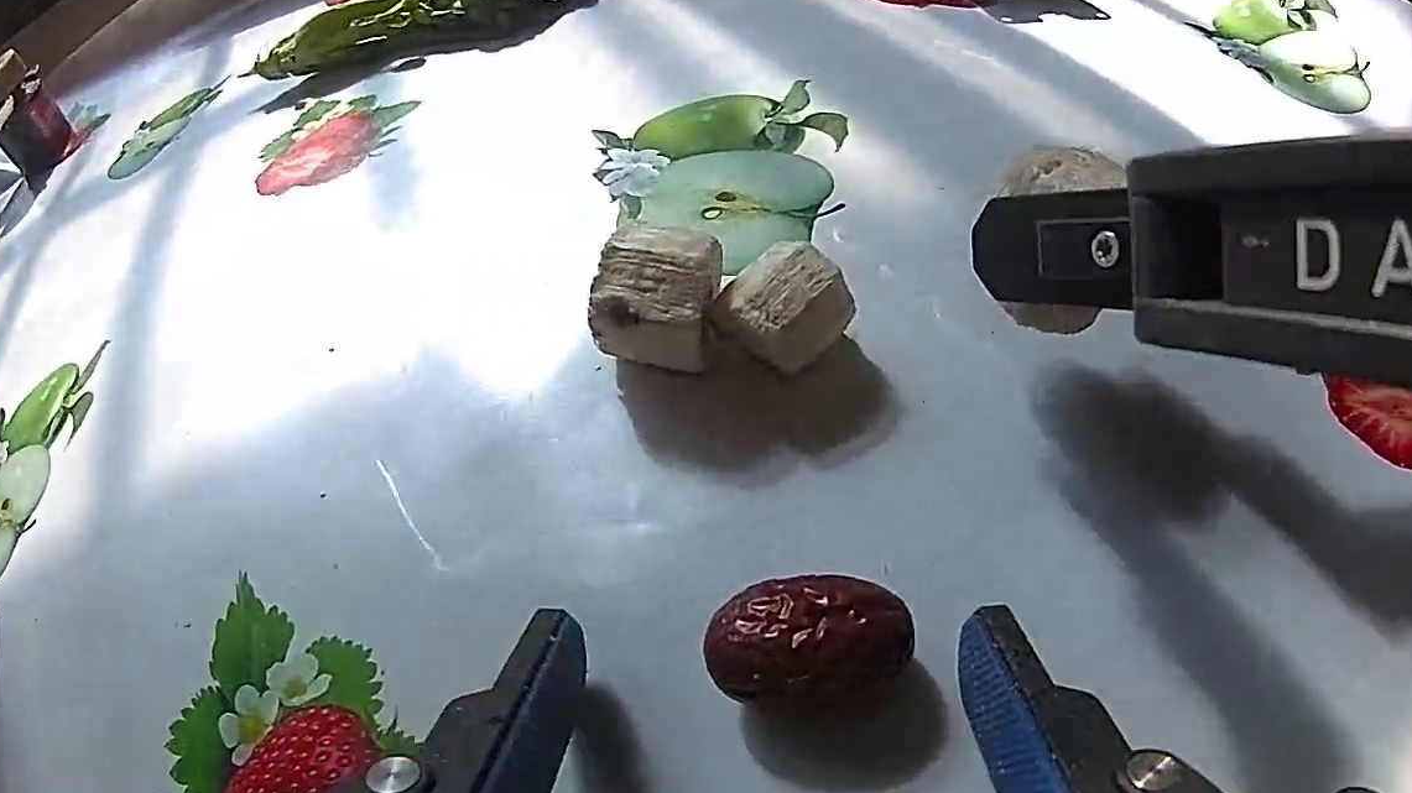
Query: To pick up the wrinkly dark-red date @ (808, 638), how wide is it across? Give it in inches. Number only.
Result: 0.8
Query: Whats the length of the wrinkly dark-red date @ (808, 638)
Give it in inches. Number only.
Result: 1.3
